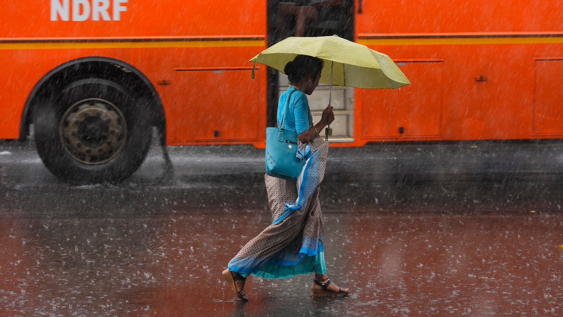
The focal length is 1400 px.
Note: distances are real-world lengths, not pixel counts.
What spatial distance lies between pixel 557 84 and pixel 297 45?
9.00 meters

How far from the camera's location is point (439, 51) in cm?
1666

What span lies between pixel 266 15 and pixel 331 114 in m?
8.02

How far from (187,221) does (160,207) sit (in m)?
1.19

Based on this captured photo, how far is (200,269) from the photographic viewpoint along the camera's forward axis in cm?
1009

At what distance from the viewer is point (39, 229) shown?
1236cm

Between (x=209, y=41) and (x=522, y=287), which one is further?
(x=209, y=41)

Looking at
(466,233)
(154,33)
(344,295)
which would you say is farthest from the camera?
(154,33)

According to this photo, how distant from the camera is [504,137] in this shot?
1698cm

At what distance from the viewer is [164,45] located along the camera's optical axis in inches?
640

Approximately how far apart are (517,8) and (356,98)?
2.21 metres

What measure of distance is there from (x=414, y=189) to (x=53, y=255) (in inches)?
255

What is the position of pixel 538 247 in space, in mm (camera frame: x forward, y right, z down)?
(11328, 2082, 718)

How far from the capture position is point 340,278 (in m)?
9.67

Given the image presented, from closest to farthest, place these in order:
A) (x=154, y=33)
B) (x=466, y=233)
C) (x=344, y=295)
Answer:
(x=344, y=295) → (x=466, y=233) → (x=154, y=33)

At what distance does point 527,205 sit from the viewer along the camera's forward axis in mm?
14539

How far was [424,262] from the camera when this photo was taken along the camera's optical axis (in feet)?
34.3

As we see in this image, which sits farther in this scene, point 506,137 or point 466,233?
point 506,137

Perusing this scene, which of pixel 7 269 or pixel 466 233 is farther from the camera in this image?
pixel 466 233

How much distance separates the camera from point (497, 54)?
16750mm

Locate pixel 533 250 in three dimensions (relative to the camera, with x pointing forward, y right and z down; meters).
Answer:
(11.11, 2.01, 0.73)

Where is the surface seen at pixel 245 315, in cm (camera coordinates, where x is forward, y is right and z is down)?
(825, -21, 93)

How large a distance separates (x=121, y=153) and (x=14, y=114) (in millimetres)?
1370
